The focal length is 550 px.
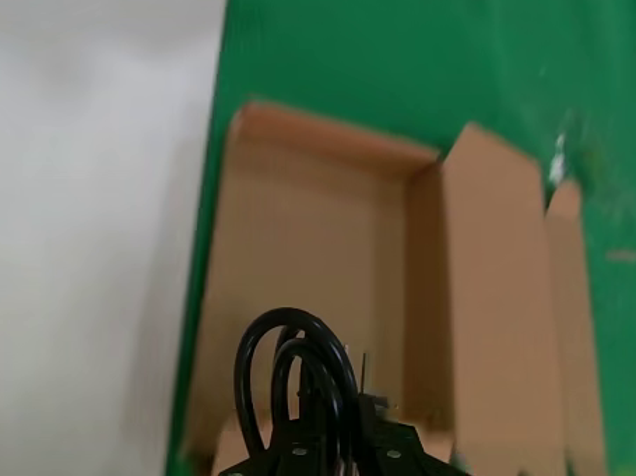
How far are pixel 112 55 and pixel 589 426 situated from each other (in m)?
0.537

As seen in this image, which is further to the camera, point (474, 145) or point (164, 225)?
point (474, 145)

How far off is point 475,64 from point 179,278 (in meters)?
0.397

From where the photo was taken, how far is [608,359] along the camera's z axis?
1.844 ft

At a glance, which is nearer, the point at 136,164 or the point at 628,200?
the point at 136,164

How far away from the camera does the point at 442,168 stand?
462 mm

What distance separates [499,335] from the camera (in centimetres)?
46.7

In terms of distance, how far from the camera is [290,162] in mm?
455

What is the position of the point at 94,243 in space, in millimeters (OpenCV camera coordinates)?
(-153, 4, 372)

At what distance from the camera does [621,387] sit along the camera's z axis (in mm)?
559

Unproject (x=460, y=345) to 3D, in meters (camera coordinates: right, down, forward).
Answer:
(0.110, 0.083, 0.427)

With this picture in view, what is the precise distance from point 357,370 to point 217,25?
0.311 meters

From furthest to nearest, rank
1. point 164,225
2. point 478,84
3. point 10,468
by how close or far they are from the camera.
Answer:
1. point 478,84
2. point 164,225
3. point 10,468

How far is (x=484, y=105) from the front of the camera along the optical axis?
0.576 m

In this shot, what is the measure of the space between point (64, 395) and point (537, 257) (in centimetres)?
42.7

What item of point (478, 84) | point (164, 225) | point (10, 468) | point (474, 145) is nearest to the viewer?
point (10, 468)

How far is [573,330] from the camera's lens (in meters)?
0.550

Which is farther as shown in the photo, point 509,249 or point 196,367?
point 509,249

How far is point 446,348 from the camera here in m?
0.427

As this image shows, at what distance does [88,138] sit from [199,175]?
0.083m

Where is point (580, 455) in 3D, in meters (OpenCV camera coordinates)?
(0.242, 0.200, 0.512)

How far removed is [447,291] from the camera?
43.6 cm

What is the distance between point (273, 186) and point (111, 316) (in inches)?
6.25
